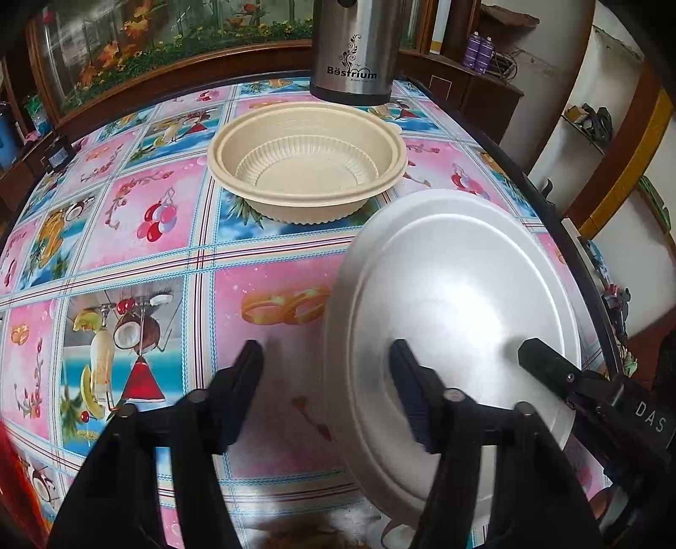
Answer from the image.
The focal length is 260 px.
please estimate depth for the tan bowl at x=308, y=165
Roughly is fine. Tell me briefly.
Roughly 22 cm.
What distance is the counter at x=168, y=262 from the camera at? Roughly is fine. Answer in a sentence.
I'd estimate 16 cm.
Is the spot at pixel x=502, y=254 at less than 6 cm from the camera?
No
What distance is the white plate at x=456, y=304 from the camera at? Roughly is fine. Tell me briefly.
About 14 cm.
From the camera's point of view, is the spot at pixel x=462, y=299 or the spot at pixel x=334, y=467 farther away? Tell me briefly.
Looks like the spot at pixel x=462, y=299.
